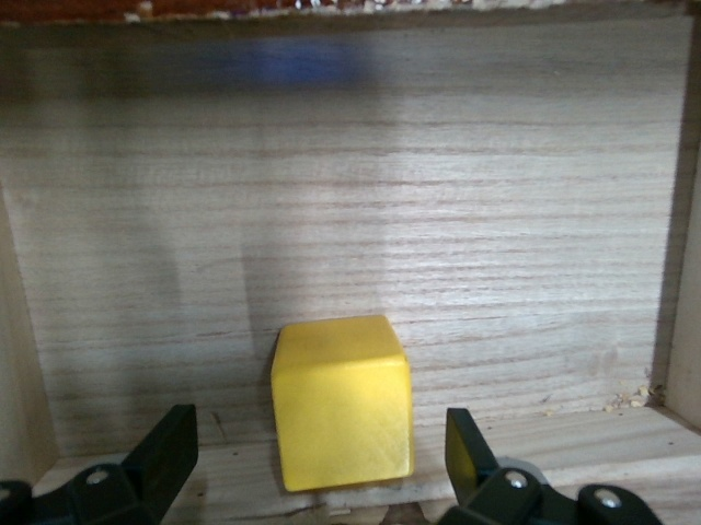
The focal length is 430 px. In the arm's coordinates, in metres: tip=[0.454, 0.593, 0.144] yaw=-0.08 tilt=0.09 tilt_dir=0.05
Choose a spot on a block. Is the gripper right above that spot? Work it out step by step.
Block: pixel (343, 401)
Where the gripper would land: (325, 418)
Offset right in the picture: about 0.006 m
Offset up in the picture: about 0.013 m
Picture right, in the arm's axes = (cos(yaw), sin(yaw)) = (cos(-0.08), sin(-0.08)) = (0.997, -0.080)
Picture up, in the arm's axes = (-sin(yaw), cos(yaw)) = (0.080, 0.997)
Move = offset right * picture right + offset up * picture up = 0.006 * (0.997, -0.080) + 0.013 * (0.080, 0.997) = (0.007, 0.012) m
New position = tip + move = (0.454, 0.593) + (0.007, 0.012) = (0.461, 0.605) m
Distance to move = sqrt(0.007^2 + 0.012^2) = 0.014 m
Lined up (within 0.02 m)? 0.014 < 0.02, so yes
